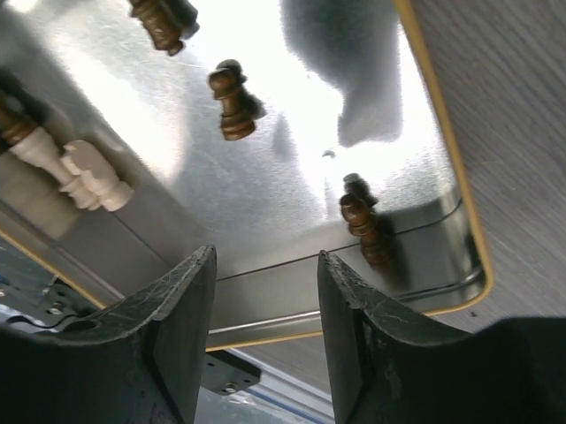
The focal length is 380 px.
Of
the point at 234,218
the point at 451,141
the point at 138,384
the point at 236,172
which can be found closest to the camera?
the point at 138,384

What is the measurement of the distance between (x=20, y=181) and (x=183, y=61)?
102mm

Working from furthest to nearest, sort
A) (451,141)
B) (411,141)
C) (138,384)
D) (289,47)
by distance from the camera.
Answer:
(411,141) > (289,47) > (451,141) > (138,384)

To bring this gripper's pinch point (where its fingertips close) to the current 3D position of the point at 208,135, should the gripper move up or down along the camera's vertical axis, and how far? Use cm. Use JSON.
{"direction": "up", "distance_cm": 5.4}

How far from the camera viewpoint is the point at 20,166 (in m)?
0.183

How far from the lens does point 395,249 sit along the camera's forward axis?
20.0 cm

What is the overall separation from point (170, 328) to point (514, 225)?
7.36 inches

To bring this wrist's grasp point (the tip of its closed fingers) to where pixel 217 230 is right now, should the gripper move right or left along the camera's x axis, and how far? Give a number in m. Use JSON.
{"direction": "left", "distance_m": 0.032}

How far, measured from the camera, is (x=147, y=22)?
132 mm

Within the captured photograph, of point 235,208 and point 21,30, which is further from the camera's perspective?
point 235,208

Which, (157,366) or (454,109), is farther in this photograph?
(454,109)

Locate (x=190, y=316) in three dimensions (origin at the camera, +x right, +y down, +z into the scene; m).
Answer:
(-0.025, 0.029, 0.104)

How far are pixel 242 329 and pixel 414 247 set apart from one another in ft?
0.336

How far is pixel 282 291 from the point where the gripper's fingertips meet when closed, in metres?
0.079

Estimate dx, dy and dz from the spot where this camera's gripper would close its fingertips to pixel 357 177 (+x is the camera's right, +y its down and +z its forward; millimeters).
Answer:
(44, -34, 38)

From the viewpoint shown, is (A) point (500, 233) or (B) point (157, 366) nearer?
(B) point (157, 366)

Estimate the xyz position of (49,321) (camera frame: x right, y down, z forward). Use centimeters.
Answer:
(-20.3, 9.6, 32.4)

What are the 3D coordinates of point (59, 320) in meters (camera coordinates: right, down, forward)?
(-0.191, 0.092, 0.318)

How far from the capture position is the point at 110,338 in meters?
0.059

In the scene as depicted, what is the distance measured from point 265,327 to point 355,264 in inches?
2.33

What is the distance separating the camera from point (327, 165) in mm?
185

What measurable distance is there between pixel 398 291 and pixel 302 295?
0.176 ft

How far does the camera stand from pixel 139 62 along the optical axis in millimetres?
161

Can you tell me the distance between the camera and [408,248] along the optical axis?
19.5 centimetres

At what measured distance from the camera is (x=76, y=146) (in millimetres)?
185

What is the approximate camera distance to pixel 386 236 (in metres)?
0.202

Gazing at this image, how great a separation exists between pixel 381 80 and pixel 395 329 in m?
0.113
